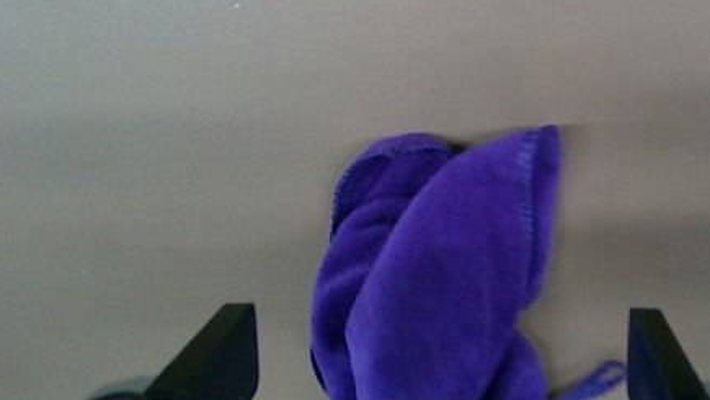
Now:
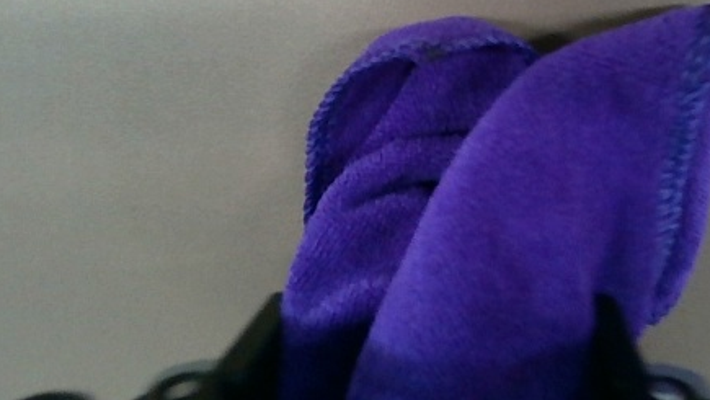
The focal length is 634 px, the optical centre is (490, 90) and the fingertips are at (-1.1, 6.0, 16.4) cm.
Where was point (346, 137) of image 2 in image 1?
[355, 195]
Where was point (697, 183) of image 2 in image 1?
[541, 224]
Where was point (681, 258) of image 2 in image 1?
[536, 266]
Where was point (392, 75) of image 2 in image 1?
[379, 162]
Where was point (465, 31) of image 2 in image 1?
[414, 142]
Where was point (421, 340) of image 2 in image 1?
[386, 299]
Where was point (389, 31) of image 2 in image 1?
[376, 140]
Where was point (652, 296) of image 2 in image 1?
[524, 288]
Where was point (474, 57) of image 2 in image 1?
[422, 154]
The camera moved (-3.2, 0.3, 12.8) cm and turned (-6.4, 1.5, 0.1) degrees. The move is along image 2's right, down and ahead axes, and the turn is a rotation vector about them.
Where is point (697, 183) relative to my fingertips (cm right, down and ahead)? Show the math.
In image 1: (541, 224)
Lens distortion: small
Without the rotation = (541, 224) rotated by (6.4, -1.5, -0.1) degrees = (524, 151)
Disparity in x = 524 − 697 = -173 px
Pixels from centre = 524 − 490 = 34 px
Depth = (focal length × move right − pixels from centre × move ahead) ÷ disparity = (634 × (-3.2) − 34 × 12.8) ÷ (-173) = (-2028.8 − 435.2) ÷ (-173) = -2464 ÷ (-173) = 14.2 cm
Right of the camera = (x − centre x) × depth ÷ focal length = (697 − 490) × 14.2 ÷ 634 = 4.6 cm
Down from the camera = (y − centre y) × depth ÷ focal length = (183 − 90) × 14.2 ÷ 634 = 2.1 cm
From the fingertips = (right, down, depth) − fingertips = (4.6, 2.1, 14.2) − (-1.1, 6.0, 16.4) = (5.7, -3.9, -2.2) cm
Between the fingers? no
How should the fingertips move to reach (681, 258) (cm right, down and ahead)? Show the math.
In image 1: (536, 266)
Lens distortion: small
Without the rotation = (536, 266) rotated by (6.4, -1.5, -0.1) degrees = (519, 191)
Disparity in x = 519 − 681 = -162 px
Pixels from centre = 519 − 490 = 29 px
Depth = (focal length × move right − pixels from centre × move ahead) ÷ disparity = (634 × (-3.2) − 29 × 12.8) ÷ (-162) = (-2028.8 − 371.2) ÷ (-162) = -2400 ÷ (-162) = 14.8 cm
Right of the camera = (x − centre x) × depth ÷ focal length = (681 − 490) × 14.8 ÷ 634 = 4.5 cm
Down from the camera = (y − centre y) × depth ÷ focal length = (258 − 90) × 14.8 ÷ 634 = 3.9 cm
From the fingertips = (right, down, depth) − fingertips = (4.5, 3.9, 14.8) − (-1.1, 6.0, 16.4) = (5.6, -2.1, -1.6) cm
Between the fingers? no
